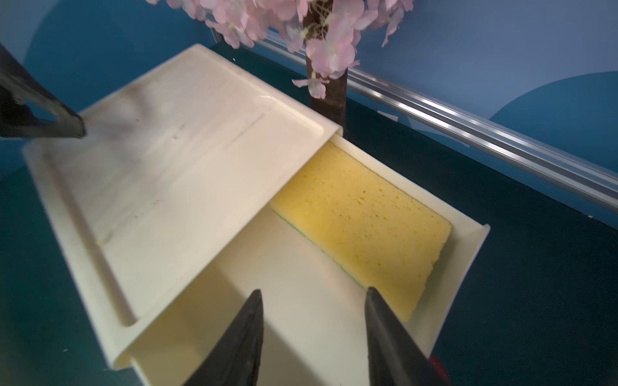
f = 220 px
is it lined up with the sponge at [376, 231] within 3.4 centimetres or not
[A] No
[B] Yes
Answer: A
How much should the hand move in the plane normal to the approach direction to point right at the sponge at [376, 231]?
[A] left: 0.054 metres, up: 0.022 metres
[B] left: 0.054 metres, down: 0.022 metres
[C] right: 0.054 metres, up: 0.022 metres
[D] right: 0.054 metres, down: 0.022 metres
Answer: D
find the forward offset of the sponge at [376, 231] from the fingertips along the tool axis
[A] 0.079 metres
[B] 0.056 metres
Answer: A
